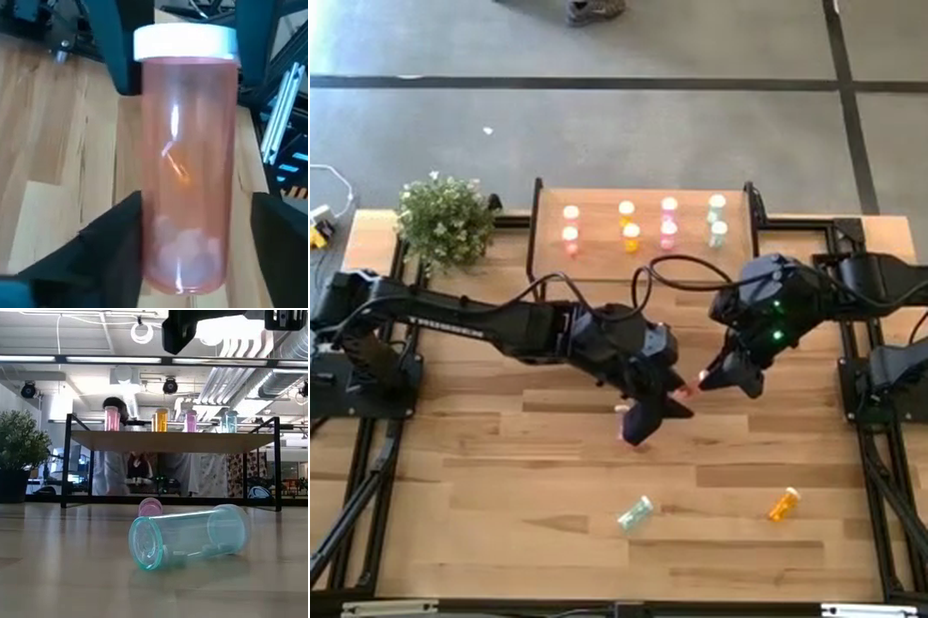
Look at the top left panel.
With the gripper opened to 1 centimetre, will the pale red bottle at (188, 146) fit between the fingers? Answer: No.
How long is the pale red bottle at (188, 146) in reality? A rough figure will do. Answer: 7 centimetres.
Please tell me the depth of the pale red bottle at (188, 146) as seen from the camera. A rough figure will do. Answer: 9 centimetres.
